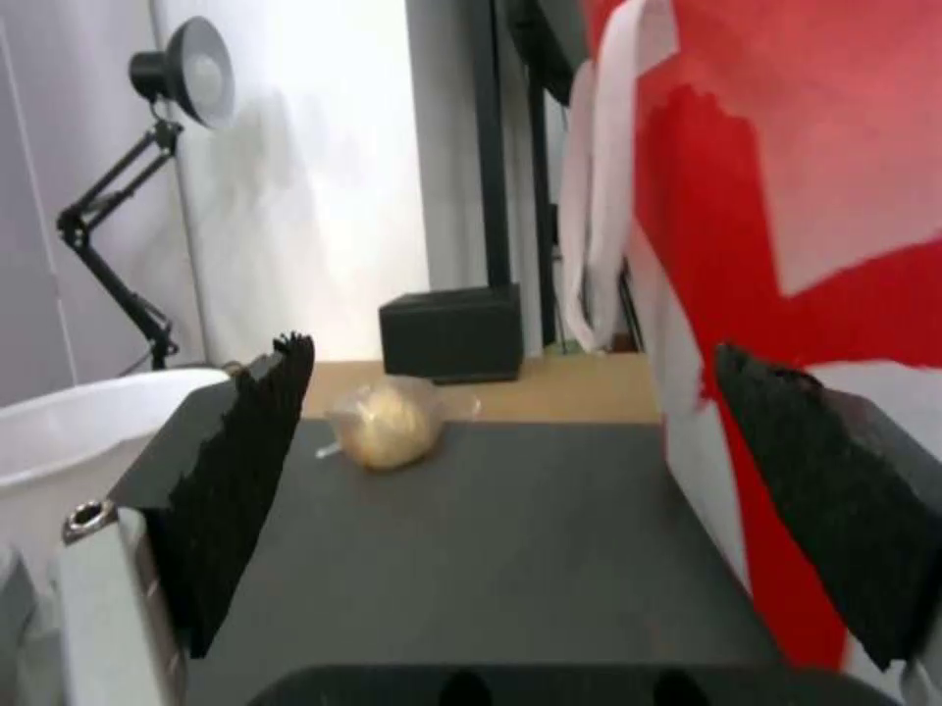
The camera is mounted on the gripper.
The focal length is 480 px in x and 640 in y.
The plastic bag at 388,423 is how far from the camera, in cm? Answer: around 45.5 cm
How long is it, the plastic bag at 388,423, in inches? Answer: around 4.4 in
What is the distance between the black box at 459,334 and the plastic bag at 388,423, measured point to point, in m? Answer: around 0.250 m
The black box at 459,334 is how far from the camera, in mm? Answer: around 687 mm
